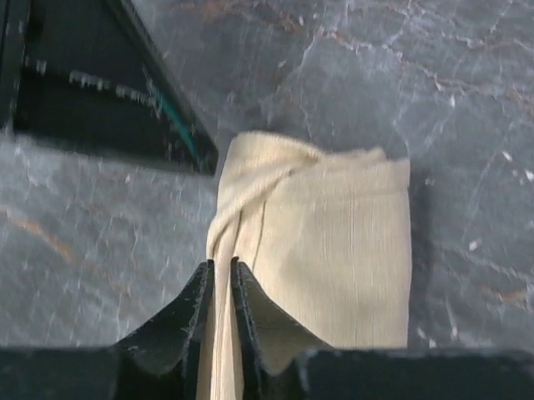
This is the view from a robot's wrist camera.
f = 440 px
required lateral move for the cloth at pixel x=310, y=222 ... right
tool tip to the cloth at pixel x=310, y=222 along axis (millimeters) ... 26
